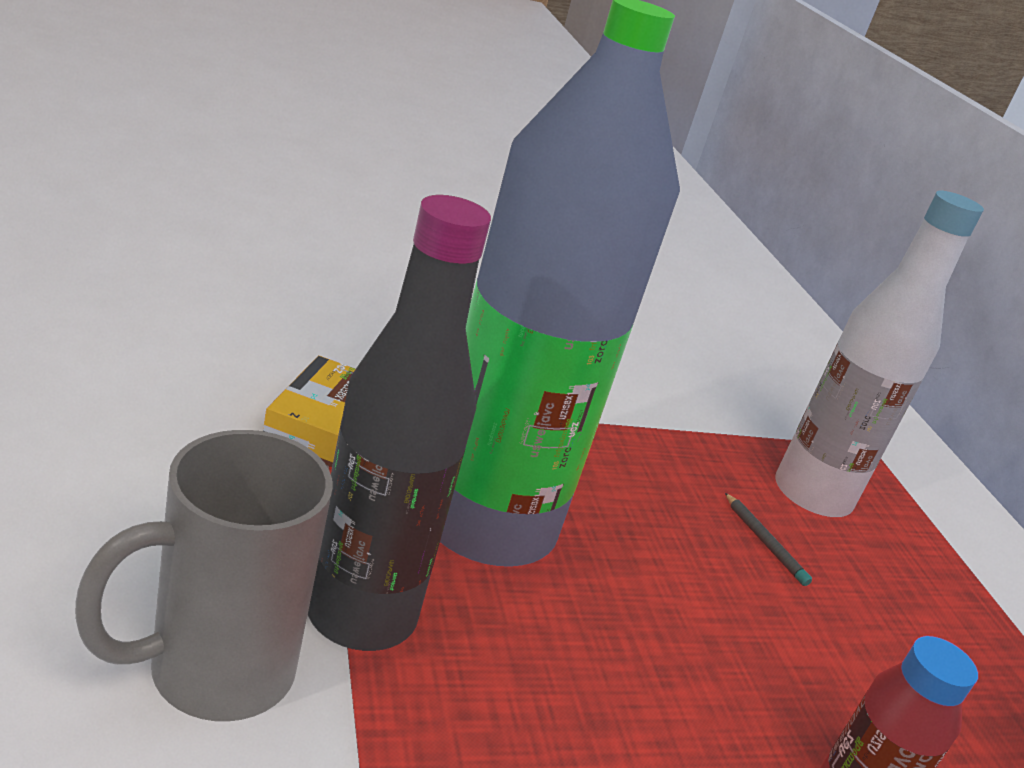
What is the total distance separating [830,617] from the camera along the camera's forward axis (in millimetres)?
638

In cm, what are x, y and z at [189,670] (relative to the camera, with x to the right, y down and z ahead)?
(-14.2, 12.6, 45.5)

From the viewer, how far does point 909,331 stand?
26.01 inches

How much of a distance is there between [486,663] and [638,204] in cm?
24.6

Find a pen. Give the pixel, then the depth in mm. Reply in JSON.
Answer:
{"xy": [770, 541], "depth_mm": 679}

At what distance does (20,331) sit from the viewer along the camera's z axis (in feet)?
2.247

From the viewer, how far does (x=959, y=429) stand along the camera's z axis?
1.192m

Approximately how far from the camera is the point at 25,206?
830mm

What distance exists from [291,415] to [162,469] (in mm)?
81

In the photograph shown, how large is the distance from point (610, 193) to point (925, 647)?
256 mm

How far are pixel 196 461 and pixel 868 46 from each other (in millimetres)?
1251

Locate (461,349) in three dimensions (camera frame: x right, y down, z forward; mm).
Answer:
(-22, -15, 457)

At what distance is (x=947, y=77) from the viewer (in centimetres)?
444.7

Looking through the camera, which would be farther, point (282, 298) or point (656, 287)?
point (656, 287)

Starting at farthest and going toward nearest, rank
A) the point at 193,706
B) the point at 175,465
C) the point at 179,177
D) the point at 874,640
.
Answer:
the point at 179,177 > the point at 874,640 > the point at 193,706 > the point at 175,465

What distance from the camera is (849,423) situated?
27.40 inches

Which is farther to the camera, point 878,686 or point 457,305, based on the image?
point 878,686

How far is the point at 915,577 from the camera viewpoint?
69.7cm
